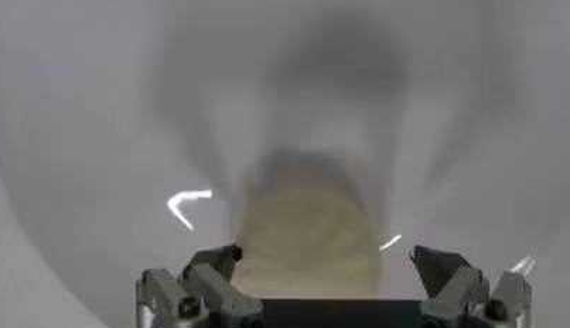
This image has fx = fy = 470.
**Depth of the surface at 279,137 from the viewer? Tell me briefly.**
Roughly 10.1 in from the viewpoint.

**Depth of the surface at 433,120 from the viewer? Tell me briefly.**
Roughly 10.0 in from the viewpoint.

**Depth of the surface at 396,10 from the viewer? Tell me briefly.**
Roughly 9.7 in from the viewpoint.

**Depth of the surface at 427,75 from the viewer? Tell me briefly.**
Roughly 9.9 in from the viewpoint.

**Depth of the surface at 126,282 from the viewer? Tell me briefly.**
Roughly 10.2 in from the viewpoint.

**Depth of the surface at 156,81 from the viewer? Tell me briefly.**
Roughly 9.8 in from the viewpoint.

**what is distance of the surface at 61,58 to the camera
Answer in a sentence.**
It's about 9.5 in away.

